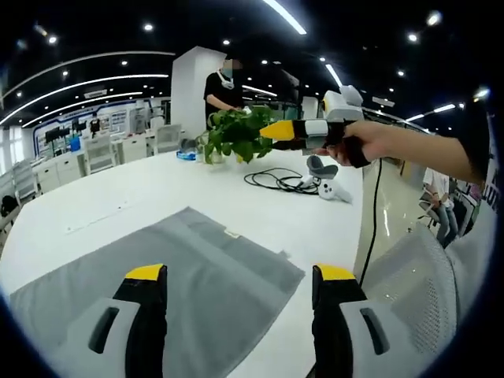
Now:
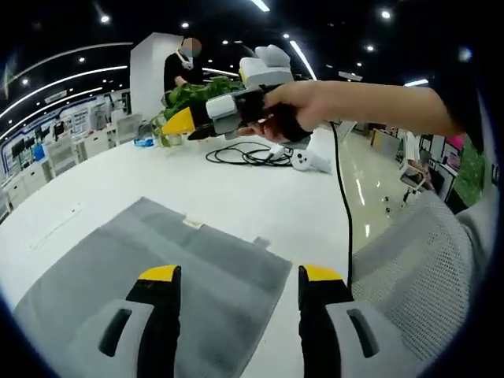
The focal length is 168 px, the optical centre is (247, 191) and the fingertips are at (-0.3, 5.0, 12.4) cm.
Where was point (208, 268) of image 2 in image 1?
[241, 268]
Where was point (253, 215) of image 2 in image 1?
[281, 233]
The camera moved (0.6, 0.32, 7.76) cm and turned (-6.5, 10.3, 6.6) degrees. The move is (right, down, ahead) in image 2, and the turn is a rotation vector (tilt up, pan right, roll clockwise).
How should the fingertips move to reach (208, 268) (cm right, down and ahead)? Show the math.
Same point in image 1: (241, 268)
Lens distortion: small
With the camera's turn undone = (241, 268) rotated by (6.5, -10.3, -6.6) degrees = (219, 249)
Shift in y = 249 - 268 = -19 px
Pixels from centre = 249 - 191 = 58 px
Depth = (focal length · move down - pixels from centre · move ahead) / shift = (168 · 0.32 - 58 · 7.76) / (-19) = (53.76 - 450.08) / (-19) = -396.32 / (-19) = 20.9 cm
Right of the camera ≈ -5.3 cm
Down from the camera ≈ 10.7 cm
From the fingertips = (right, down, depth) - fingertips = (-5.3, 10.7, 20.9) - (-0.3, 5.0, 12.4) = (-5.0, 5.7, 8.5) cm
Would the fingertips close on that exact spot? no
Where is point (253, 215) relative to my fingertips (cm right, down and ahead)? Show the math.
Same point in image 1: (281, 233)
Lens distortion: small
With the camera's turn undone = (281, 233) rotated by (6.5, -10.3, -6.6) degrees = (253, 210)
Shift in y = 210 - 215 = -5 px, too small to triangulate
Depth by eye ≈ 31.3 cm
Right of the camera ≈ 1.3 cm
Down from the camera ≈ 4.5 cm
From the fingertips = (right, down, depth) - fingertips = (1.3, 4.5, 31.3) - (-0.3, 5.0, 12.4) = (1.6, -0.5, 18.9) cm
Would the fingertips close on that exact spot? no
